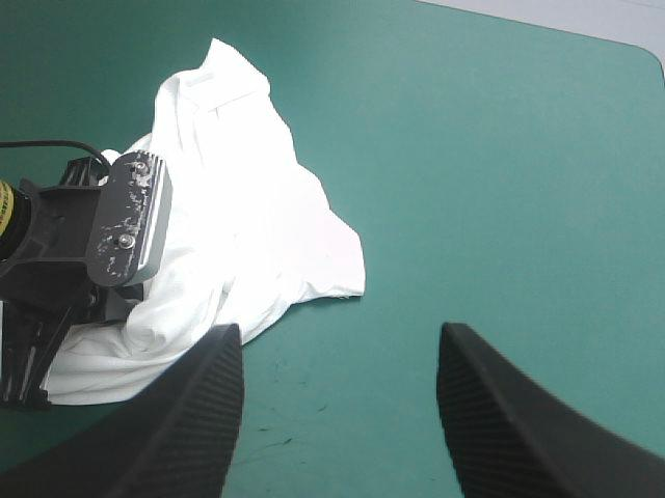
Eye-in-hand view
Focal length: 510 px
Locate the T-shirt and estimate the distance from the camera (millimetres).
239,197, 461 millimetres
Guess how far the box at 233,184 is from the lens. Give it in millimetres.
box not visible
Estimate depth: the surface at 505,427. Give it in millimetres.
80 millimetres
